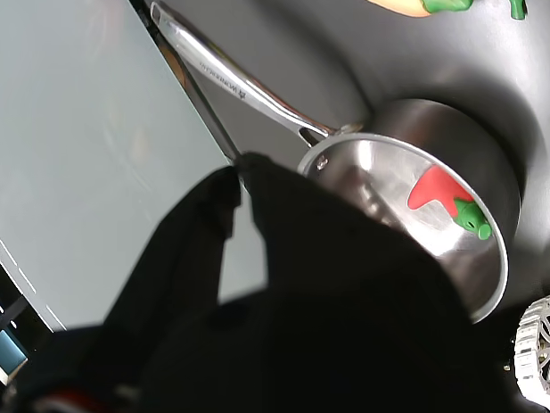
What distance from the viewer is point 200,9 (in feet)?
1.407

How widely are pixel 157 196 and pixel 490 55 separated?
0.463m

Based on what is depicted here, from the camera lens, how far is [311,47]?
1.199 feet

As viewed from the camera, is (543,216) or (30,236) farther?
(30,236)

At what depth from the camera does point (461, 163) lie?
0.234 m

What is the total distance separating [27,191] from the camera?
0.433 m

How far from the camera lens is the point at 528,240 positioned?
0.318 meters

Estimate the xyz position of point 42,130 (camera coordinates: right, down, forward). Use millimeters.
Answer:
(-324, -107, 446)

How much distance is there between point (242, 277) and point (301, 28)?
388 mm

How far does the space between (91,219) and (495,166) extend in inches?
19.02

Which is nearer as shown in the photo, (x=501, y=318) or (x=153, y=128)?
(x=501, y=318)

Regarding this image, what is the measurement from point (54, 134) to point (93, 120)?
0.061 meters

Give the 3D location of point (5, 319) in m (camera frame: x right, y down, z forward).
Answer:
(-1.873, 0.789, 2.012)

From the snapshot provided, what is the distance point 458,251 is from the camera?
37.8 cm

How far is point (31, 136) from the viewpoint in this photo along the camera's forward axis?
0.437 m

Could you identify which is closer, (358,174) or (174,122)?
(358,174)

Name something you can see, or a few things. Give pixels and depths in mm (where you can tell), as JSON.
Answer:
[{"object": "red chili pepper", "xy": [434, 187]}, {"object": "steel pan", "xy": [454, 136], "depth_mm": 255}]

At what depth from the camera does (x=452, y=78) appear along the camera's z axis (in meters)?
0.284
